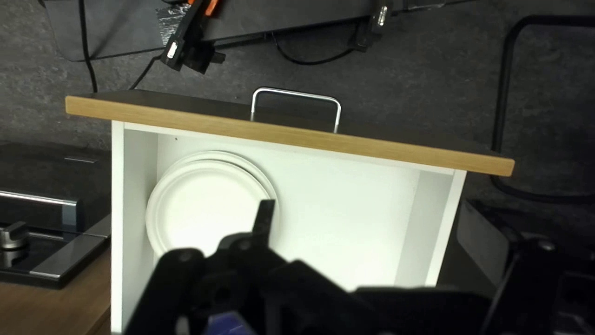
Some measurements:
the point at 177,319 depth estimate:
0.083 meters
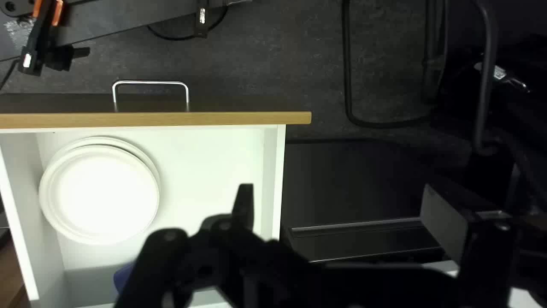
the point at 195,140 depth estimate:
0.544 meters
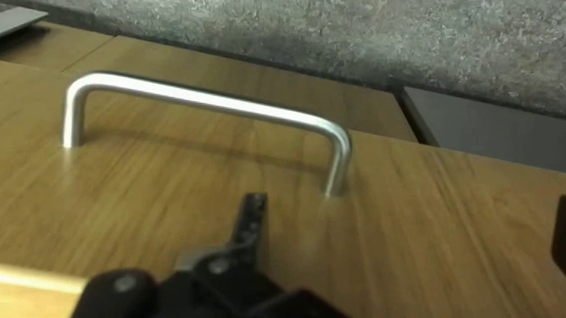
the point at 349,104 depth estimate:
0.770 meters
